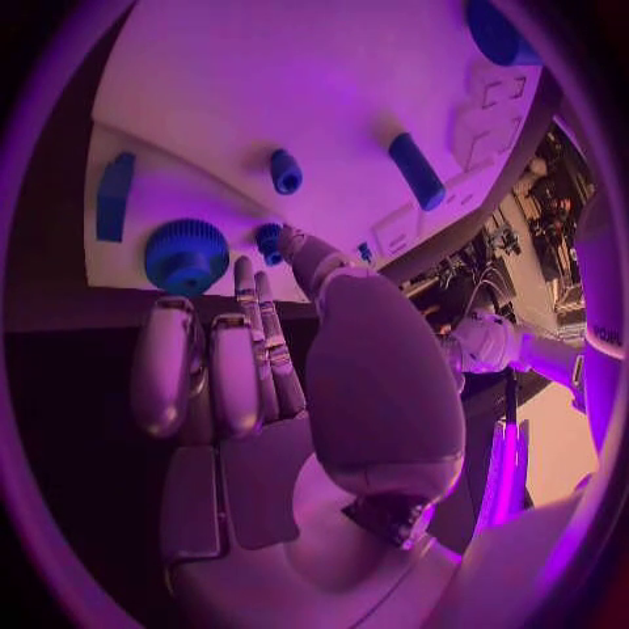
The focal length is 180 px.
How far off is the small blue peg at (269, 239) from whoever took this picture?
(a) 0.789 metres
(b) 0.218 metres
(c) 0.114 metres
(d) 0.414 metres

(c) 0.114 metres

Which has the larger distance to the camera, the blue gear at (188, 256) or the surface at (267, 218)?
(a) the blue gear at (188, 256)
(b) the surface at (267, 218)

(b) the surface at (267, 218)

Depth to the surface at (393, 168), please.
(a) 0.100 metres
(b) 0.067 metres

(a) 0.100 metres

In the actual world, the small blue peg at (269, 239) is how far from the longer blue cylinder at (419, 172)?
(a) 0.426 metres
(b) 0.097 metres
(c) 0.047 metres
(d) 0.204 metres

(b) 0.097 metres

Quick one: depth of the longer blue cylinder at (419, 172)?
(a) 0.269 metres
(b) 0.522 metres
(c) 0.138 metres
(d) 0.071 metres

(d) 0.071 metres

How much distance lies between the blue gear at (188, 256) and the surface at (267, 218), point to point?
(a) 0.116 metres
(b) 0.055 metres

(b) 0.055 metres

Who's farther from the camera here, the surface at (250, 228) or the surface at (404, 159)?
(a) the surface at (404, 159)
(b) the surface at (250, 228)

(b) the surface at (250, 228)

